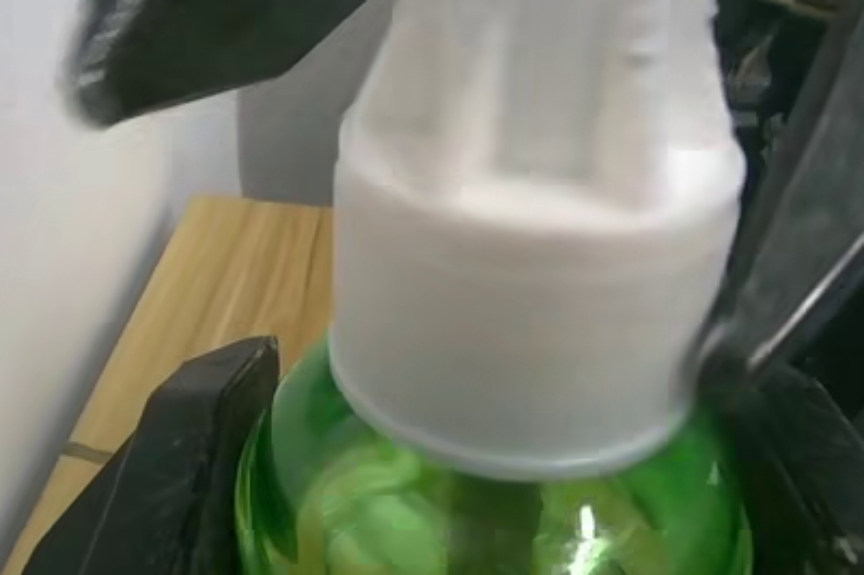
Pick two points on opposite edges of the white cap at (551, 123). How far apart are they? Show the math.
Real span ≈ 2.5 cm
Edges: (352, 116), (728, 130)
Apparent span = √((728 - 352)² + (130 - 116)²) = 376 px
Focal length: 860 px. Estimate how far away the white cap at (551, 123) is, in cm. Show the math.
Depth = focal length · real span / apparent span = 860 · 2.5 / 376 = 5.7 cm
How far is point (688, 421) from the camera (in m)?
0.063
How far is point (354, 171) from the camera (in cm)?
5.8
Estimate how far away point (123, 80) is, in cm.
6.6
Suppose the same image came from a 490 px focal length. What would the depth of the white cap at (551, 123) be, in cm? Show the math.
Depth = focal length · real span / apparent span = 490 · 2.5 / 376 = 3.3 cm
